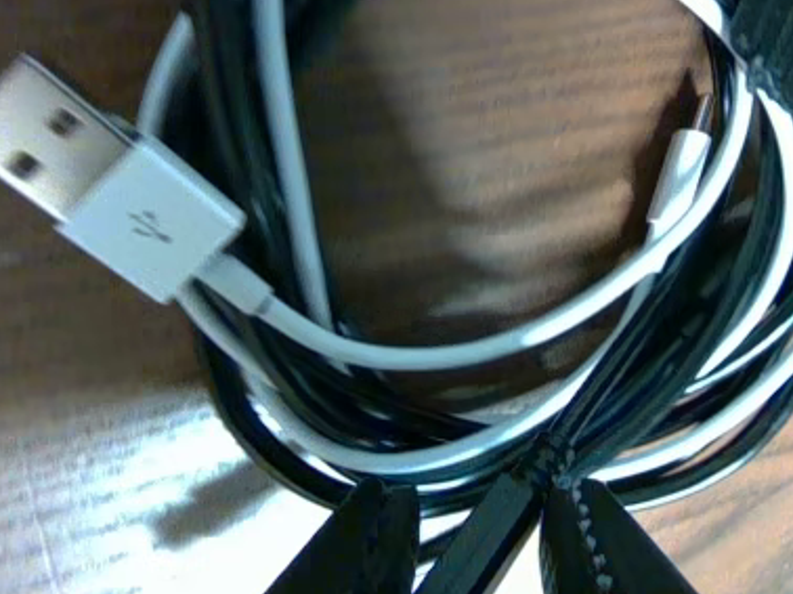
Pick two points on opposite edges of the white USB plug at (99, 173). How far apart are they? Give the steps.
Physical size ≈ 1.2 cm
Opposite edges: (59, 223), (131, 135)
Size in the image = √((131 − 59)² + (223 − 135)²) = 114 px
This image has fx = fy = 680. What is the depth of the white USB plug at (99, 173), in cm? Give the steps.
Depth = focal length × physical size / size in the image = 680 × 1.2 / 114 = 7.2 cm
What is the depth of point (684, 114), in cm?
12.3
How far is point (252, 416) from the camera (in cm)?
10.4
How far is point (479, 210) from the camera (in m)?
0.11
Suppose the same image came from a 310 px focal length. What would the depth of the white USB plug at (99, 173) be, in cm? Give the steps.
Depth = focal length × physical size / size in the image = 310 × 1.2 / 114 = 3.3 cm
